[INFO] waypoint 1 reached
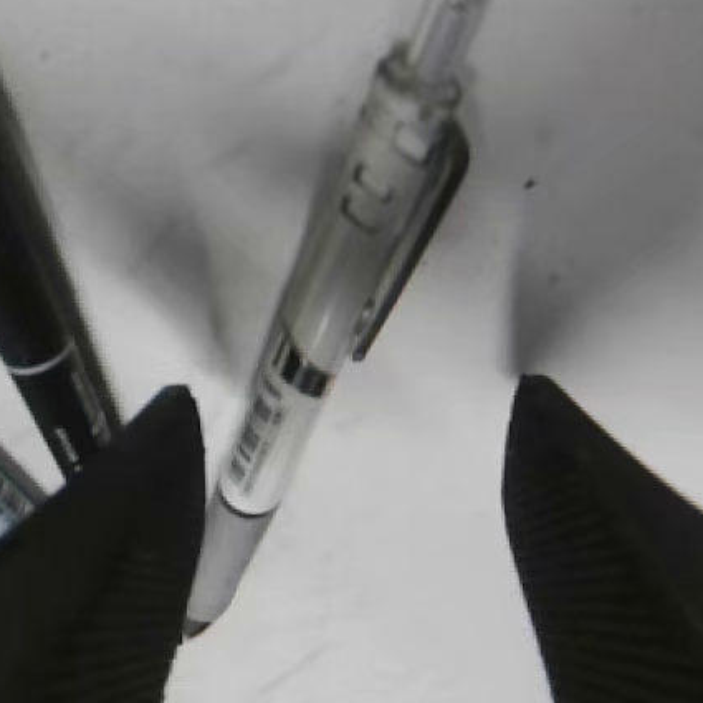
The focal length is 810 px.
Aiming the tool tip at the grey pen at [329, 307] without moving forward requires 0.4 centimeters left and 2.3 centimeters up.
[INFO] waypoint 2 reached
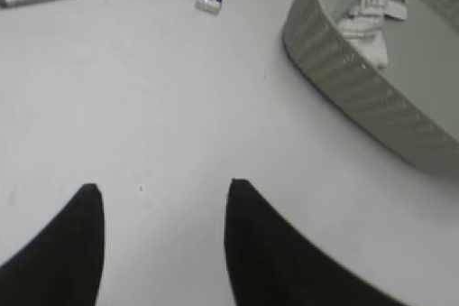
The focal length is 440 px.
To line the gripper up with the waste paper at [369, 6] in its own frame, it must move 1.3 centimeters up.
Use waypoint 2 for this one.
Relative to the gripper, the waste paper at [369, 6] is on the right.
